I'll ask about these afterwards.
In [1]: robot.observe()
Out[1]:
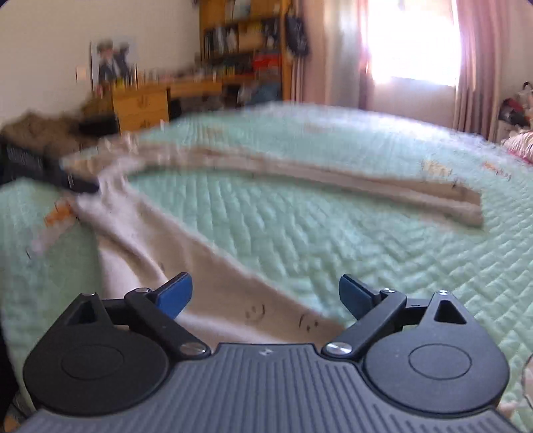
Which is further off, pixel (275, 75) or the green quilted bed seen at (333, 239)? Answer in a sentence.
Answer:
In terms of distance to the camera, between pixel (275, 75) and the green quilted bed seen at (333, 239) the larger belongs to pixel (275, 75).
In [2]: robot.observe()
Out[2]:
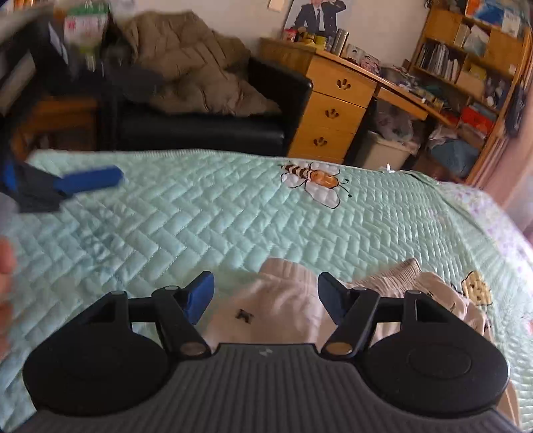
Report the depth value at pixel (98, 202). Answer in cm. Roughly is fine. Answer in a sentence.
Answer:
Relative to the camera, pixel (98, 202) sits at a depth of 23 centimetres.
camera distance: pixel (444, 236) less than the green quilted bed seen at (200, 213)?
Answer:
no
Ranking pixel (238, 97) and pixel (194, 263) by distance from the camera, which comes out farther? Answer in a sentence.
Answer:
Seen from the camera, of pixel (238, 97) and pixel (194, 263) the further one is pixel (238, 97).
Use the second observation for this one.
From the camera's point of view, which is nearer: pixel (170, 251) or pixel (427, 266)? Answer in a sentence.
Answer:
In the comparison between pixel (170, 251) and pixel (427, 266), the closer to the camera is pixel (170, 251).
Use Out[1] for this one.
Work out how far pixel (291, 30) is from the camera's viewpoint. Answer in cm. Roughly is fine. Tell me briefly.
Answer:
Pixel (291, 30) has a depth from the camera of 177 centimetres.
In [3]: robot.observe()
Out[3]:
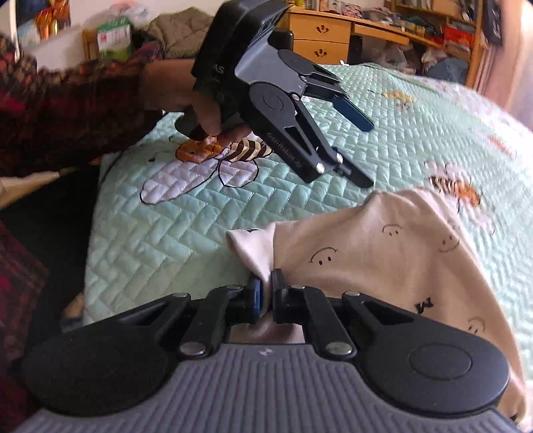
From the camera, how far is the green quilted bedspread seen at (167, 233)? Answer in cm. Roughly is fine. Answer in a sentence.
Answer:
Along the camera's viewing axis, the green quilted bedspread seen at (167, 233) is 21 centimetres out.
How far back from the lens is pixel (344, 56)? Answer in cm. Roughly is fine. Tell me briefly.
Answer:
The camera's distance to pixel (344, 56) comes out to 124 centimetres.
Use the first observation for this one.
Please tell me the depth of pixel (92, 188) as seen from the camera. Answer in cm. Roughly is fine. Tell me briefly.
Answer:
Pixel (92, 188) sits 17 centimetres from the camera.
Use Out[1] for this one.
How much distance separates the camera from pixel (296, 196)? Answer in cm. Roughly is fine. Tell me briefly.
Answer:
The camera sees pixel (296, 196) at a depth of 29 centimetres.
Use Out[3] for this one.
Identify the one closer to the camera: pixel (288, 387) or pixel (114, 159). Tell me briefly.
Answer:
Depth-wise, of pixel (288, 387) and pixel (114, 159), the nearer is pixel (288, 387).
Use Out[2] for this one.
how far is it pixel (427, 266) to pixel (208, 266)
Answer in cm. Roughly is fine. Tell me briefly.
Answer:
Going straight from pixel (427, 266) to pixel (208, 266) covers 32 centimetres.
